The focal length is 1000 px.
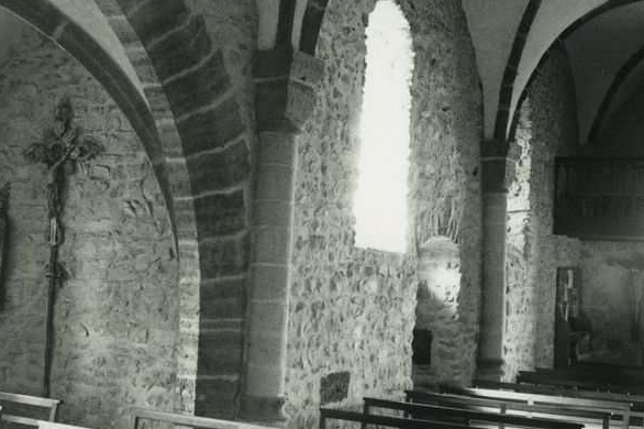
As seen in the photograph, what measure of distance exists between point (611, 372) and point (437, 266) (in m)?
3.50

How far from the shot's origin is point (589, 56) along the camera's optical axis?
16.5m

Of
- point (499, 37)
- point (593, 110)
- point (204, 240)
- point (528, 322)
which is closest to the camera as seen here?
point (204, 240)

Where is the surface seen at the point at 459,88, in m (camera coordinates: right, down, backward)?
(1.66, -1.51, -11.90)

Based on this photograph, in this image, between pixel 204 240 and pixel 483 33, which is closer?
pixel 204 240

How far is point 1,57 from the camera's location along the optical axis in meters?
10.5

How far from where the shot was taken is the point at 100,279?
9.79m

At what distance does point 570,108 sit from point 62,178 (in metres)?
10.0

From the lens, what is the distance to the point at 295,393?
8.64 metres

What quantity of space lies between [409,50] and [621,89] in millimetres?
8049

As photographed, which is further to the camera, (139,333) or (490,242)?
(490,242)

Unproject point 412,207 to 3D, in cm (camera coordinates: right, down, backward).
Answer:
(99, -8, -1082)

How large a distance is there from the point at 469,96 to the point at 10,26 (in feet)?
17.5

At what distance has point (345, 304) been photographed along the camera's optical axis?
373 inches

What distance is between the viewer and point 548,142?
15802 mm

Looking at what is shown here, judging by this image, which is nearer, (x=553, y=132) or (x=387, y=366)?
(x=387, y=366)

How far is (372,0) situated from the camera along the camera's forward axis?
996 cm

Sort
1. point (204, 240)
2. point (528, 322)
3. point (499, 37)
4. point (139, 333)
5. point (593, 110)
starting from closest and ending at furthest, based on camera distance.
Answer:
point (204, 240), point (139, 333), point (499, 37), point (528, 322), point (593, 110)

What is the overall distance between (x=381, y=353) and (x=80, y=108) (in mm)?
3912

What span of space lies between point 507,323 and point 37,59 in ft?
22.6

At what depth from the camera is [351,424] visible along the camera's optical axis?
9584mm

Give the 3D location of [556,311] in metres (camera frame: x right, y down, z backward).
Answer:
(3.67, 1.52, -15.50)

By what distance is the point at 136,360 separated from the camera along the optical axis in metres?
9.48
